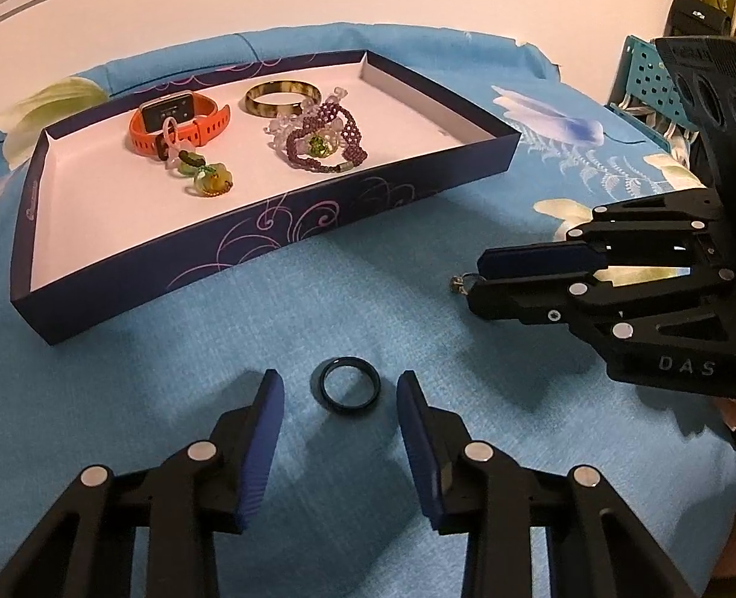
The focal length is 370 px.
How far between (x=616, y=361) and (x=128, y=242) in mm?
214

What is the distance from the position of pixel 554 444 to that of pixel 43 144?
34.7 centimetres

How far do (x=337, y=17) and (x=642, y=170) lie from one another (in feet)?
1.237

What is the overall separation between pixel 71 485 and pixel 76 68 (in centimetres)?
36.2

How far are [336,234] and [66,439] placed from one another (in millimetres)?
152

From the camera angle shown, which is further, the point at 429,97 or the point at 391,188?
the point at 429,97

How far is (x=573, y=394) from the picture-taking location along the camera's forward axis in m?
0.139

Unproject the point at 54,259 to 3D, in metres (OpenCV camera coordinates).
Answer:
(-0.161, -0.019, 0.140)

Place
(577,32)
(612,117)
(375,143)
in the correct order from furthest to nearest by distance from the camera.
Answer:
(577,32) > (612,117) > (375,143)

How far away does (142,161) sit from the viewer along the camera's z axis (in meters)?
0.197

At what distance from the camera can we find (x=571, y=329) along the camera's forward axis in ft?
0.412

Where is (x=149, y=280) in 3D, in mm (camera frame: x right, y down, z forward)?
(-88, -7, 132)

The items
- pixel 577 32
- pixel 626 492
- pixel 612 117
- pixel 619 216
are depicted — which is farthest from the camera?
pixel 577 32

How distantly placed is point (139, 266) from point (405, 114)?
9.37 inches

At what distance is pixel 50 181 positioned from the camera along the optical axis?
0.566 feet

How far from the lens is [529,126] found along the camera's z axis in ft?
0.967

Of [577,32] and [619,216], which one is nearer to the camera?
[619,216]

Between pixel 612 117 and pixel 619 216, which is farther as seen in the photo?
pixel 612 117

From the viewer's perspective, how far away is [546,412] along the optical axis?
133mm

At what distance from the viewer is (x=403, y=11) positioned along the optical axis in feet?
1.168

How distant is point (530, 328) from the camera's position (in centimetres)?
15.8

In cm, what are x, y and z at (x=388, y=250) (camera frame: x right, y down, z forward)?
(1.0, -2.3, 17.6)

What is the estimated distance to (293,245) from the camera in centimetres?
17.0
